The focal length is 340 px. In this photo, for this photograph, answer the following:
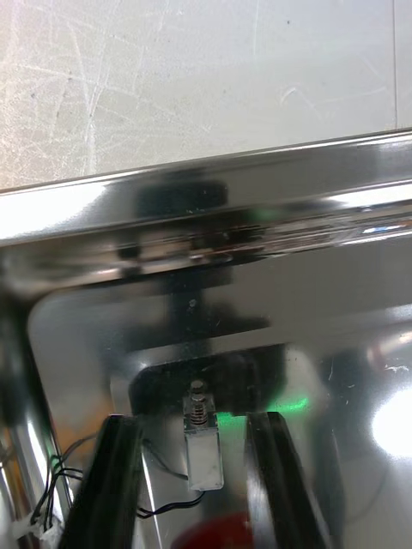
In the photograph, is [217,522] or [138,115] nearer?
[138,115]

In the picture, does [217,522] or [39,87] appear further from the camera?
[217,522]

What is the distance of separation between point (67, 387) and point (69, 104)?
0.293ft

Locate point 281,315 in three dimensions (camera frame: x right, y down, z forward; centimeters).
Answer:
(2.8, 1.6, 11.1)

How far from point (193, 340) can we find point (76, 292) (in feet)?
0.132

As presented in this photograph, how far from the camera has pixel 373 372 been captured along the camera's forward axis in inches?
4.56

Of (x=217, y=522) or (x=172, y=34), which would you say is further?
(x=217, y=522)

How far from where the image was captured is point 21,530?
106 millimetres

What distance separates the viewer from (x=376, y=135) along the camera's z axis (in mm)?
74

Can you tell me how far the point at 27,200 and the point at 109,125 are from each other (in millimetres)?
42

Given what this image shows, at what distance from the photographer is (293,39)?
0.325 feet

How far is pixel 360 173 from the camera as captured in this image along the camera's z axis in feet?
0.244

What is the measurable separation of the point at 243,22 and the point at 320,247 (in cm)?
7.1

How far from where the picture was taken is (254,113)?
0.102 m

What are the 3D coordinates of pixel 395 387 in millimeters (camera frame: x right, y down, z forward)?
(69, 43, 117)

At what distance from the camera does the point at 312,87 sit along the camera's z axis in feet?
0.333

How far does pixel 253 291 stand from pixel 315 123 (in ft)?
0.182

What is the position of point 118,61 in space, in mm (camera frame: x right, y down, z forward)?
(-23, -60, 98)

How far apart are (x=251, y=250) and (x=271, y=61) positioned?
2.24 inches

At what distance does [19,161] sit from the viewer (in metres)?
0.102

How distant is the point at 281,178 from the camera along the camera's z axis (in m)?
0.074
